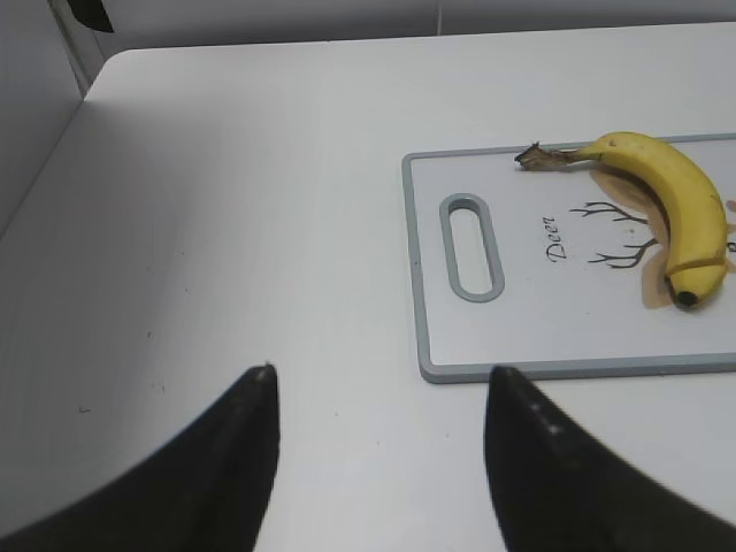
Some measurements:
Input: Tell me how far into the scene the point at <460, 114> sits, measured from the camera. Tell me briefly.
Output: The point at <460, 114> is at a depth of 0.557 m.
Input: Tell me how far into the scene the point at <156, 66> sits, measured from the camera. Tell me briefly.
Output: The point at <156, 66> is at a depth of 0.640 m.
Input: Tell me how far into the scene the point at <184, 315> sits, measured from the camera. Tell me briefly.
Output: The point at <184, 315> is at a depth of 0.416 m.
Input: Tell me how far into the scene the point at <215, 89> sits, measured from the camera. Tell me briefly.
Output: The point at <215, 89> is at a depth of 0.605 m.
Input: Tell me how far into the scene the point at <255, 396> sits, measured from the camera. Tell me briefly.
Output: The point at <255, 396> is at a depth of 0.102 m.
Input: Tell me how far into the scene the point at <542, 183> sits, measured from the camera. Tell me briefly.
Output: The point at <542, 183> is at a depth of 0.482 m.
